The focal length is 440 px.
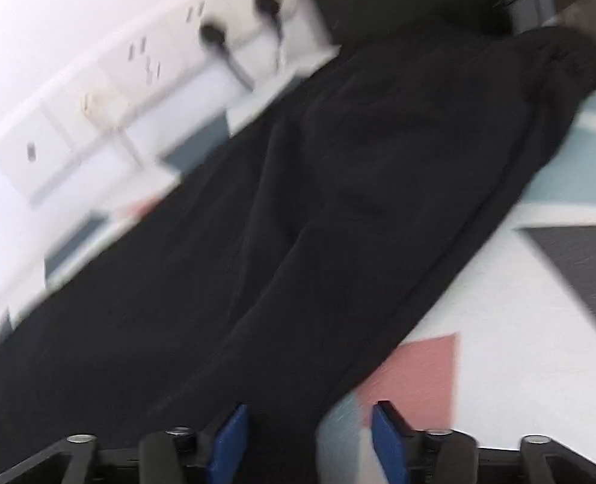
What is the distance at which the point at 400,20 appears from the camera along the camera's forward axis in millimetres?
432

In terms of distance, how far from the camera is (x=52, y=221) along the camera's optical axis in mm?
486

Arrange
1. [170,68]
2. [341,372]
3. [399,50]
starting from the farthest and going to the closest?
1. [170,68]
2. [399,50]
3. [341,372]

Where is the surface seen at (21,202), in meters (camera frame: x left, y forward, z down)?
(0.321, 0.460, -0.057)

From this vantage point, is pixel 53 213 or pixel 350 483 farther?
pixel 53 213

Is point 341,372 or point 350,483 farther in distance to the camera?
point 341,372

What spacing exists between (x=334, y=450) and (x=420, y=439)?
7.7cm

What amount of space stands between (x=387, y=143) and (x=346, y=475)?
171 millimetres

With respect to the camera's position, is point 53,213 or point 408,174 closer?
point 408,174

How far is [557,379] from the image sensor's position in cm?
14.5

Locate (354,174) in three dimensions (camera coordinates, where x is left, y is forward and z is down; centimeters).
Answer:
(-3.0, 23.9, -3.6)

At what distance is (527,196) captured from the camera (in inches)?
8.57

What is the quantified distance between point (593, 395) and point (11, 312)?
0.527 meters

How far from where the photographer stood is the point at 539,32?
26.9 cm

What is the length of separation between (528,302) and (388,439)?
10.5 cm

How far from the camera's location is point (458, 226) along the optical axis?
0.645 feet

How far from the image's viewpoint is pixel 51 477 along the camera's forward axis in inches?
2.86

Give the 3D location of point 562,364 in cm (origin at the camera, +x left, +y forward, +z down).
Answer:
(-10.2, 14.8, 4.4)

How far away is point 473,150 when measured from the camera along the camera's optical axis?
0.214 metres

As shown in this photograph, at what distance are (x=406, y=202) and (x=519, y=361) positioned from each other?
0.090m

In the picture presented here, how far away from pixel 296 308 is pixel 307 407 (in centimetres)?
4.4

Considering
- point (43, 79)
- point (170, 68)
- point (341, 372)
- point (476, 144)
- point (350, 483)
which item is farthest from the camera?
point (170, 68)

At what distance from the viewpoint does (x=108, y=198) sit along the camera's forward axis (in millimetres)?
511
